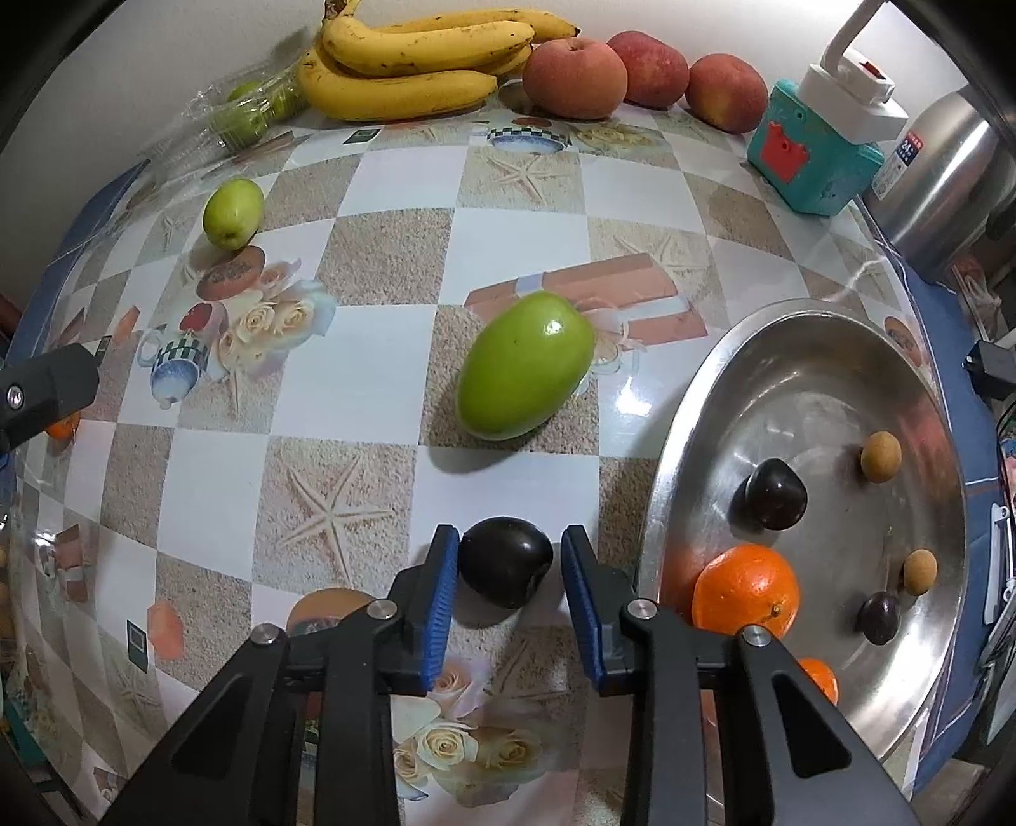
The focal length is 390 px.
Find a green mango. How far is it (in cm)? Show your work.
Position in the image: (531, 356)
Edge pixels: (466, 429), (575, 310)
Size in the image = √((575 − 466)² + (429 − 310)²) = 161 px
Real size ≈ 5.2 cm
Distance from the camera = focal length × real size ÷ size in the image = 390 × 5.2 ÷ 161 = 12.6 cm
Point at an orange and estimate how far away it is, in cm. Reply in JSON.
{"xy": [749, 586], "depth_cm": 9.8}
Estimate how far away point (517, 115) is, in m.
0.205
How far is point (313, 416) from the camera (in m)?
0.145
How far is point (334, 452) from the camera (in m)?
0.141
